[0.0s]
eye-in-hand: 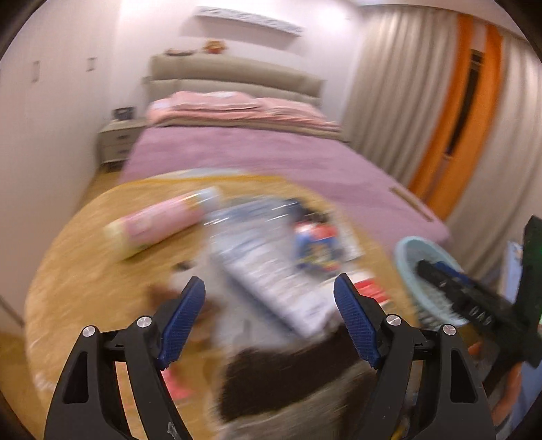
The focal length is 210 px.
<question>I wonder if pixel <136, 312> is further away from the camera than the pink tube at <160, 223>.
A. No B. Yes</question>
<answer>A. No</answer>
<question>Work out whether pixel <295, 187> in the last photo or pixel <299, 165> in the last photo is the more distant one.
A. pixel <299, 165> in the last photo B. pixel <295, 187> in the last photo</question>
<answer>A. pixel <299, 165> in the last photo</answer>
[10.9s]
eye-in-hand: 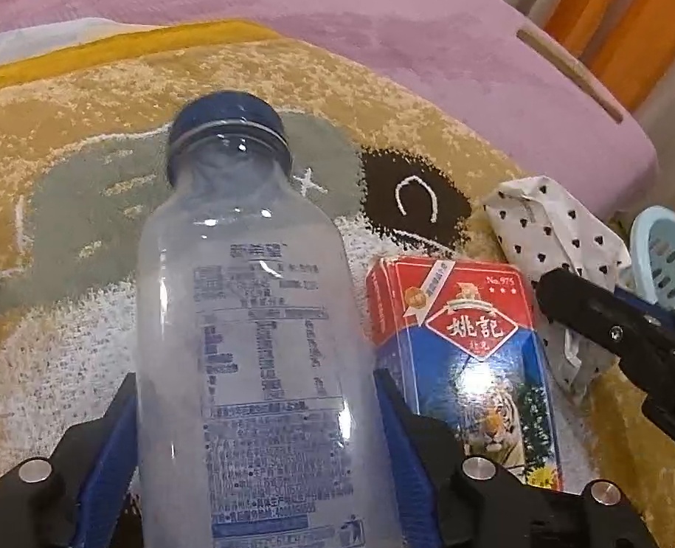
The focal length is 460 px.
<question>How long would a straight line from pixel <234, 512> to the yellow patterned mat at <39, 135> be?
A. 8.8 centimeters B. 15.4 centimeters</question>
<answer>B. 15.4 centimeters</answer>
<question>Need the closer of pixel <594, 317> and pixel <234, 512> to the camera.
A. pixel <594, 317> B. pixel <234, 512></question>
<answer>B. pixel <234, 512></answer>
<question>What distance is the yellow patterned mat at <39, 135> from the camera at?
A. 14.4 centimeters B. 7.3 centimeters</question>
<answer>A. 14.4 centimeters</answer>
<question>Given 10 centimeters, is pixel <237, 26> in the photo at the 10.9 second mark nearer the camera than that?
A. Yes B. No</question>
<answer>B. No</answer>
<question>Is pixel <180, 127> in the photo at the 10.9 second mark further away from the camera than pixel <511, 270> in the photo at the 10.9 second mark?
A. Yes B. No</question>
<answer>B. No</answer>
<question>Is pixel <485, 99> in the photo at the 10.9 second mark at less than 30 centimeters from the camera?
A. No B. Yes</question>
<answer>A. No</answer>
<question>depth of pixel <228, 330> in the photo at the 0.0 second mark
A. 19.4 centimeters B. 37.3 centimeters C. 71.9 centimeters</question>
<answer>A. 19.4 centimeters</answer>
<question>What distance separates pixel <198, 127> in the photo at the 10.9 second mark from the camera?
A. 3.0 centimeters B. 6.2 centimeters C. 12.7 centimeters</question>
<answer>C. 12.7 centimeters</answer>
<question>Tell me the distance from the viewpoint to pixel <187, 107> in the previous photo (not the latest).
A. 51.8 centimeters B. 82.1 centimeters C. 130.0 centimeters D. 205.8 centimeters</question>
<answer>C. 130.0 centimeters</answer>
